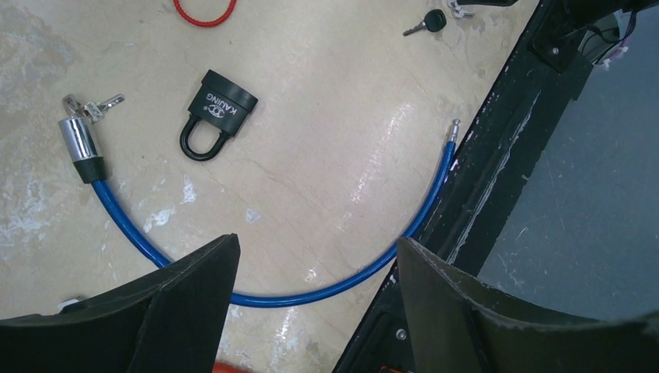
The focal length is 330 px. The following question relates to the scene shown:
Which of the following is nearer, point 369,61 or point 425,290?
point 425,290

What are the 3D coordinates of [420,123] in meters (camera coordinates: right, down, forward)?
(0.109, -0.083, 0.426)

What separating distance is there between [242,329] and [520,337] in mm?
366

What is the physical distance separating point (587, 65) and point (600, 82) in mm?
35

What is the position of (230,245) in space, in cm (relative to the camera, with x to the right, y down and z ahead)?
(-4.3, 2.3, 13.6)

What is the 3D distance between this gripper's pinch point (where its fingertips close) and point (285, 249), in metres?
0.241

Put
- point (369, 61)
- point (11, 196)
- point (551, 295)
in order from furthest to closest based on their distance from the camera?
point (551, 295) > point (369, 61) > point (11, 196)

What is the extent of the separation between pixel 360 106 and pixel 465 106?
150mm

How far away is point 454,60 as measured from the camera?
1.439ft

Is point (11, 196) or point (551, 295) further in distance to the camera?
point (551, 295)

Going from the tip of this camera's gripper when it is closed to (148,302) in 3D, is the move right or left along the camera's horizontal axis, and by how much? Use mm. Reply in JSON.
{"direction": "left", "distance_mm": 35}

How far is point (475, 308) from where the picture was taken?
0.074 m

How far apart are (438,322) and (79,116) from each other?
36.1 centimetres

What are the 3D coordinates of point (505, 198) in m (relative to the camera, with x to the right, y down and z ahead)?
(0.233, 0.012, 0.454)

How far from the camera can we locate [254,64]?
0.369m

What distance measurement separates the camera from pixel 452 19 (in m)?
0.437

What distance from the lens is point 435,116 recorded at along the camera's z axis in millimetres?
432

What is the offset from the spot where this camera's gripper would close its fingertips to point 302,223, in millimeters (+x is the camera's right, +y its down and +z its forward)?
(-29, 15, 237)

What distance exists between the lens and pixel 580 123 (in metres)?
0.489

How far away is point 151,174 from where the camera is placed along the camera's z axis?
0.342m

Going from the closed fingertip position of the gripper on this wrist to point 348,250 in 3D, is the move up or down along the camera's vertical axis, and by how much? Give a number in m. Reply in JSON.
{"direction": "down", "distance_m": 0.049}

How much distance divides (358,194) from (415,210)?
0.261 feet

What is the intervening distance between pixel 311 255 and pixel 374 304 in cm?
10.1

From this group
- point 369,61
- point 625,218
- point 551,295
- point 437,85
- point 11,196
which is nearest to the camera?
point 11,196

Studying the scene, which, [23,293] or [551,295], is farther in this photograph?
[551,295]

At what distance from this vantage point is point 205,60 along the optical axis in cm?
35.5

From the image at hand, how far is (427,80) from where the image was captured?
0.428 m
